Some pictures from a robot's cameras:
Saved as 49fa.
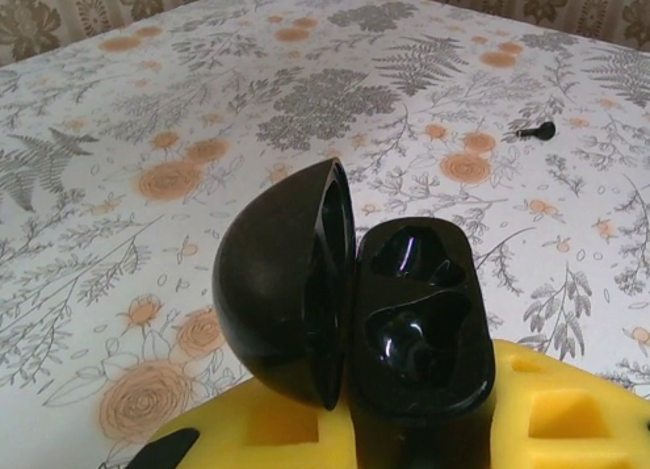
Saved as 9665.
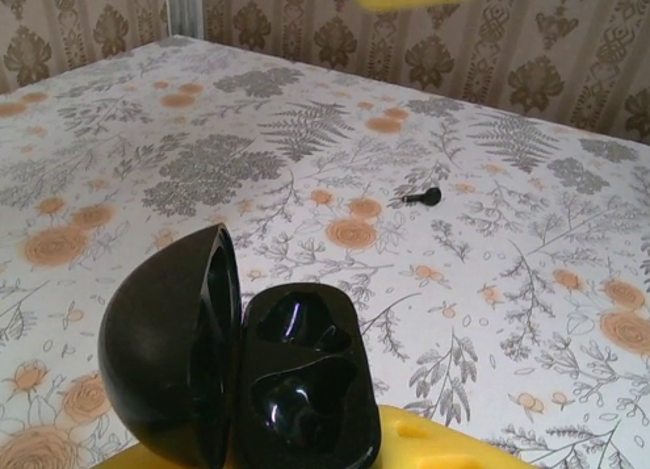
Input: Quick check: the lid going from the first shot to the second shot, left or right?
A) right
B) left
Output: B
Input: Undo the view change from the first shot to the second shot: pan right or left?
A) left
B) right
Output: A
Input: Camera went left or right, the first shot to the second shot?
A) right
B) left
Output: A
